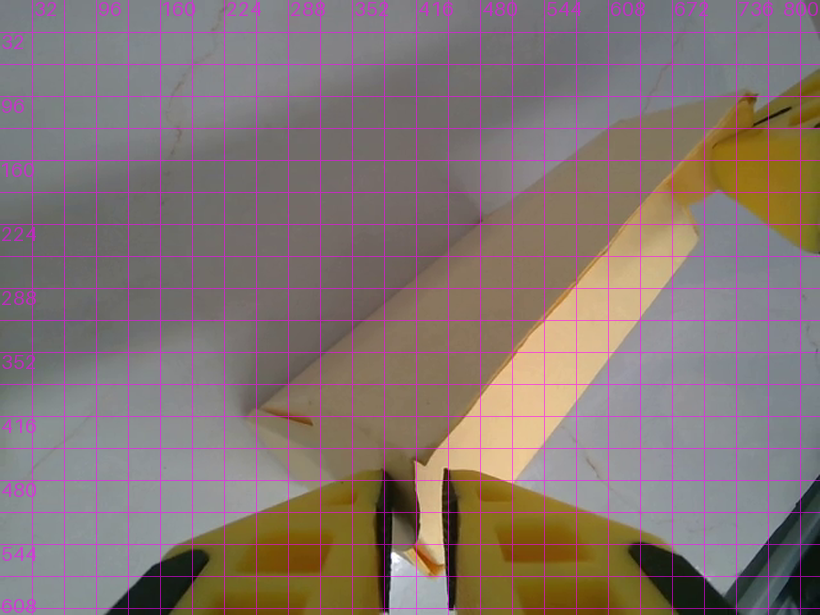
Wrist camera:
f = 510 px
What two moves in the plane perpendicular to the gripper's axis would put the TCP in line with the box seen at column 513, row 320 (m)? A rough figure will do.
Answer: 0.02m right and 0.02m up
